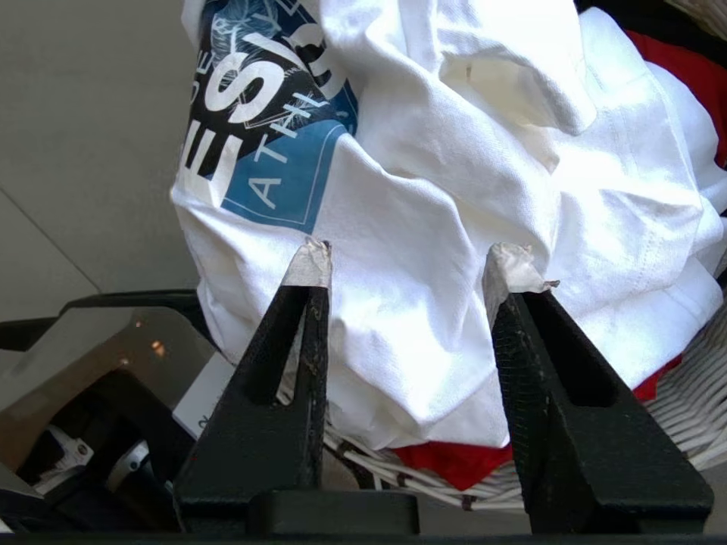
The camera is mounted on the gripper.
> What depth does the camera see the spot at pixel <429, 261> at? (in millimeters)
204 mm
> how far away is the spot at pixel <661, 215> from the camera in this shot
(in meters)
0.239 m
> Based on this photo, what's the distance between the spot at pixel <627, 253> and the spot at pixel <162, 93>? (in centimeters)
67.6 cm
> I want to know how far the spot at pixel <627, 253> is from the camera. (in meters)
0.229 m
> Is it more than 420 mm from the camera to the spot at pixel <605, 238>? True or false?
False
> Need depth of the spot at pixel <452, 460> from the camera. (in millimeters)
283 mm
